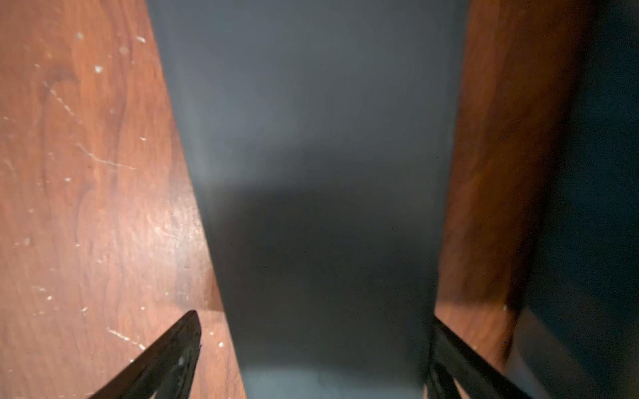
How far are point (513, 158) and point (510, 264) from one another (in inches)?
1.81

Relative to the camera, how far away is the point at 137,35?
0.223 feet

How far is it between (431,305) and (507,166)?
0.188ft

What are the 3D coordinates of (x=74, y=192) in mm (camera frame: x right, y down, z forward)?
(-87, -1, 83)

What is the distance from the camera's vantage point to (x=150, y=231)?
0.289 ft

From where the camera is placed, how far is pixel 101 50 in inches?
2.72

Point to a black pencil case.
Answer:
(311, 172)

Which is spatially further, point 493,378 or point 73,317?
point 73,317

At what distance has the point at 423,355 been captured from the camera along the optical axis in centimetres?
7.8

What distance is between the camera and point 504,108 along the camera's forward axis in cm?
7.7

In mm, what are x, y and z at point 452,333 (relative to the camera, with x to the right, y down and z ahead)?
(52, 46, 80)

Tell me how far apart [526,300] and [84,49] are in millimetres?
183

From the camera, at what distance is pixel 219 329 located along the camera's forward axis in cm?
10.5

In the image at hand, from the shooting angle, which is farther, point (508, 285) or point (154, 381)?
point (508, 285)

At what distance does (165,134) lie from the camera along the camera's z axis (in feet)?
0.25

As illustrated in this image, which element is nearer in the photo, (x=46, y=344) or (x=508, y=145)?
(x=508, y=145)

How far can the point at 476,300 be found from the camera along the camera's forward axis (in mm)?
105
